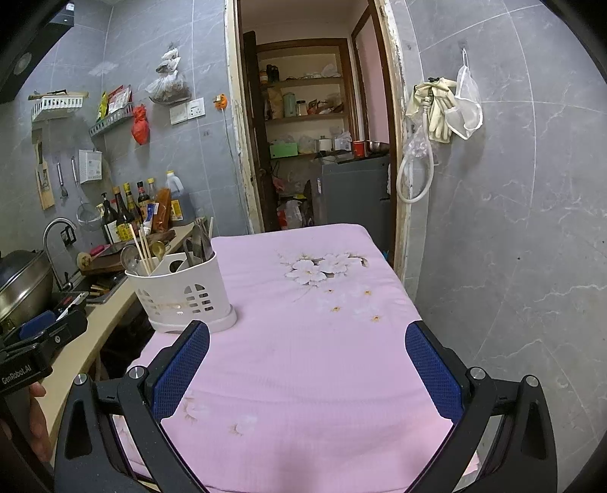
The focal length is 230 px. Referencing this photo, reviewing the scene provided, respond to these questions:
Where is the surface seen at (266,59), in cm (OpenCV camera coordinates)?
(-37.7, -190.5, 164.3)

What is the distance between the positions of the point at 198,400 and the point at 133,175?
3.689ft

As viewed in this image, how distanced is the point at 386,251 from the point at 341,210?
444 mm

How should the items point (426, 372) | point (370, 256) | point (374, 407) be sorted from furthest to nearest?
1. point (370, 256)
2. point (374, 407)
3. point (426, 372)

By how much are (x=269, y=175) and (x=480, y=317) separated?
165.8 cm

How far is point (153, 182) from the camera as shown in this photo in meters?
0.896

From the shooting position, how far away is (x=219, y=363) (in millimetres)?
301

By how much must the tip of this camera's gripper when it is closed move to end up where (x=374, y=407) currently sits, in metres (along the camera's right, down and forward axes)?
(0.079, 0.140, 0.092)

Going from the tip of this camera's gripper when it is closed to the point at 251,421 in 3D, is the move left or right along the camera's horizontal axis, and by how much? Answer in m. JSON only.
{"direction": "left", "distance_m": 0.063}

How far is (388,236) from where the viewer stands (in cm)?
152.5

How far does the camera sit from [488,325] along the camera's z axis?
603 millimetres

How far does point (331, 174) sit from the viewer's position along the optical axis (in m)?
1.300

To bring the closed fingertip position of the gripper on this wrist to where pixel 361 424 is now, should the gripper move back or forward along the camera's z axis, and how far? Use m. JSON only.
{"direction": "forward", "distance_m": 0.074}

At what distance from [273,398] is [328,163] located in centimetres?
131.3

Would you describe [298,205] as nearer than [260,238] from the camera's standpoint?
No

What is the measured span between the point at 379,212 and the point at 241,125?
3.255ft

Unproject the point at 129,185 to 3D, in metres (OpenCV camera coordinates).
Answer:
(-0.880, -0.354, 0.891)

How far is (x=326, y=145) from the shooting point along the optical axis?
6.558 feet

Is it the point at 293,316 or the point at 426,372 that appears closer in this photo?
the point at 426,372

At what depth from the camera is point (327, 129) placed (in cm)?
205.4

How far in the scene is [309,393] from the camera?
251 millimetres

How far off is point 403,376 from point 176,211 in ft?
3.274

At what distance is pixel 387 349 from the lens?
0.296 meters

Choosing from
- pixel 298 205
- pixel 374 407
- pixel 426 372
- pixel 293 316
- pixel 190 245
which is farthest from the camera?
pixel 298 205

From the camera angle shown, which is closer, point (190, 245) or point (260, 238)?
point (190, 245)

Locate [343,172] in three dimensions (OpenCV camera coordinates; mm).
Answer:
(227, -493, 1302)

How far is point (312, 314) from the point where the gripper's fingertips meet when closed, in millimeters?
262
